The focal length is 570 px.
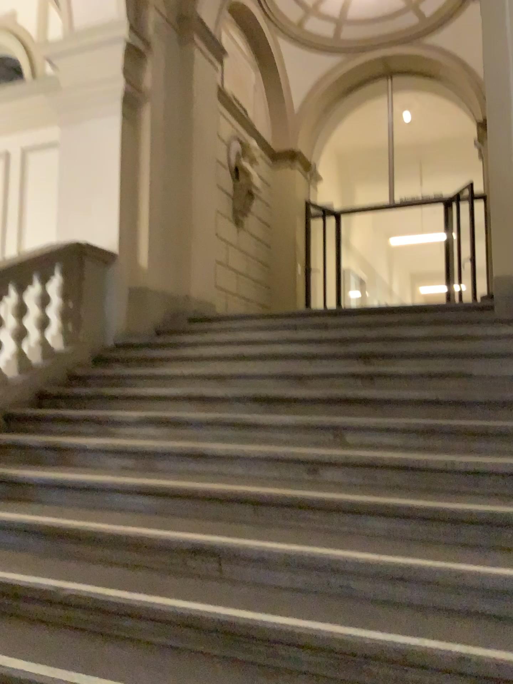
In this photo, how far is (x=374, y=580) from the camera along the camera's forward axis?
6.72 feet

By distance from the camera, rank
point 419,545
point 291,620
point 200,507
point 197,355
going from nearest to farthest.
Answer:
1. point 291,620
2. point 419,545
3. point 200,507
4. point 197,355

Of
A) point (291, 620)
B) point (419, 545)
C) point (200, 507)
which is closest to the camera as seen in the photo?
point (291, 620)

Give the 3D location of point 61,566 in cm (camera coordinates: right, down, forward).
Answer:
(-80, 92, 233)

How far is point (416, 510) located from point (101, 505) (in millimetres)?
1464

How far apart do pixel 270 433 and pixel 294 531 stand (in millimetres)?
919

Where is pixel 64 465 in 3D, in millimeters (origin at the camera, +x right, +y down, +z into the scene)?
(-1066, 688, 3160)

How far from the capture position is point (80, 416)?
12.1 feet

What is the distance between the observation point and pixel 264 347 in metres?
4.42

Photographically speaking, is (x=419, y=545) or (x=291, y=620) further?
(x=419, y=545)

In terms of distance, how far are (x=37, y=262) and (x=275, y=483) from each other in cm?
277

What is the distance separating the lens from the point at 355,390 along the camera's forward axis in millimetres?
3531

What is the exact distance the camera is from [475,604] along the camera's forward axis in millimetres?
1884

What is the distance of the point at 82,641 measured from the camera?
6.57 ft

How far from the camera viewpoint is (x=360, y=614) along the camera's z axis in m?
1.87

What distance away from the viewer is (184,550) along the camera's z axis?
240cm

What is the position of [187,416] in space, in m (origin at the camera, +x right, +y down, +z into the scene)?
(-0.44, 0.48, 3.57)

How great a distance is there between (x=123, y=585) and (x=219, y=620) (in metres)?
0.45

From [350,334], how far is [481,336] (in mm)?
933

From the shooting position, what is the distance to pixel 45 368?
442 centimetres

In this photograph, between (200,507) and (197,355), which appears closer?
(200,507)

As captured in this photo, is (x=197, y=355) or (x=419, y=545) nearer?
(x=419, y=545)

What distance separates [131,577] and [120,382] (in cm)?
217
